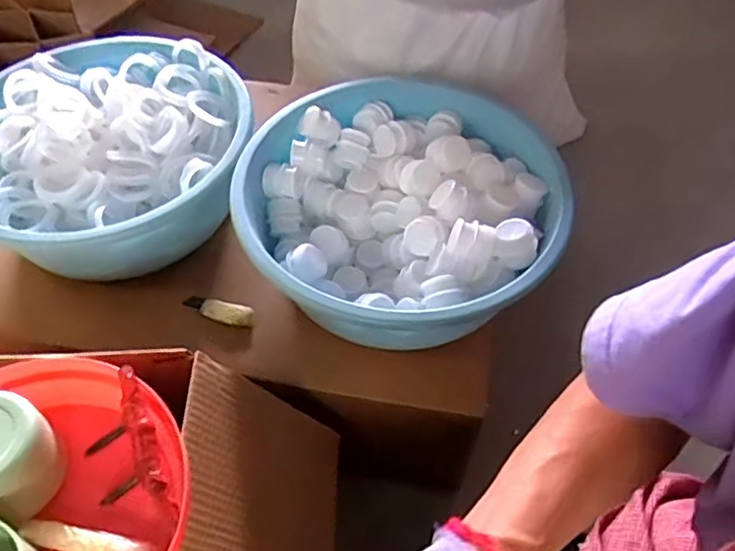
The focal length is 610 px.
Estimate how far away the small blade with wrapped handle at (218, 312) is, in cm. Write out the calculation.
Opposite edges: (182, 304), (253, 318)
Physical span ~ 8.9 cm
Apparent span = sqrt((253 - 182)**2 + (318 - 304)**2) = 72 px
Depth = focal length * physical span / apparent span = 610 * 8.9 / 72 = 75.4 cm
